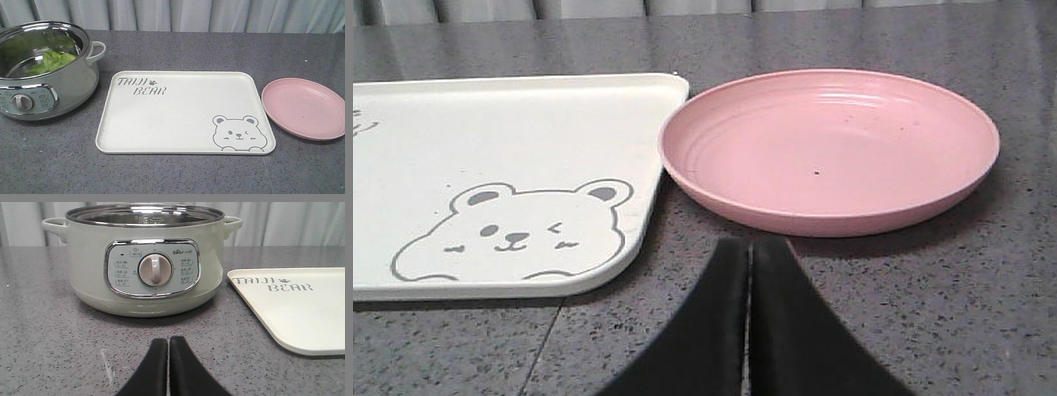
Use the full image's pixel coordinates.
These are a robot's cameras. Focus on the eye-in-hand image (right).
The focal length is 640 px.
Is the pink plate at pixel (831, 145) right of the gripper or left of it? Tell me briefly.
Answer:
Going by the photo, right.
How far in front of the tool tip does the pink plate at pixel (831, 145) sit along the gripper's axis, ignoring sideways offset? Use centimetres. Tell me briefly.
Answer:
27.6 centimeters from the fingertips.
